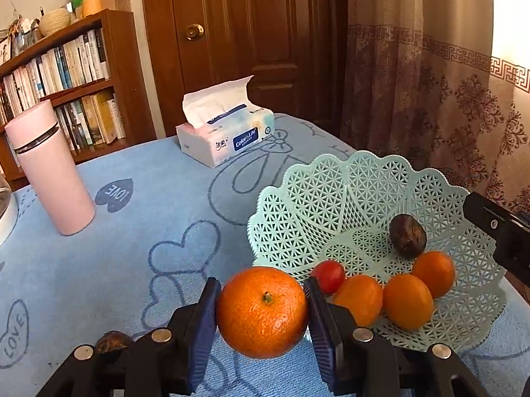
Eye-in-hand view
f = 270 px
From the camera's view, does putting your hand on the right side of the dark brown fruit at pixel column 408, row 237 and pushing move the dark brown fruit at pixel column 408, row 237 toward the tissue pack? Yes.
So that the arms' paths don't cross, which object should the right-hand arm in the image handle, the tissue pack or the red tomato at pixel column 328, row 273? The red tomato.
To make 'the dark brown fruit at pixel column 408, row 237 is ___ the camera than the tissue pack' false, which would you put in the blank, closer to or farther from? Farther from.
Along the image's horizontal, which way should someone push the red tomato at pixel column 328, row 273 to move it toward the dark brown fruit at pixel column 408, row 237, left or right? Right.
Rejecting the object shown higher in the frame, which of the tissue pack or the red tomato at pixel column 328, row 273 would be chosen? The red tomato.
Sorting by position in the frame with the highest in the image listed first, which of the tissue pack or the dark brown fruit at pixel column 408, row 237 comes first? The tissue pack.
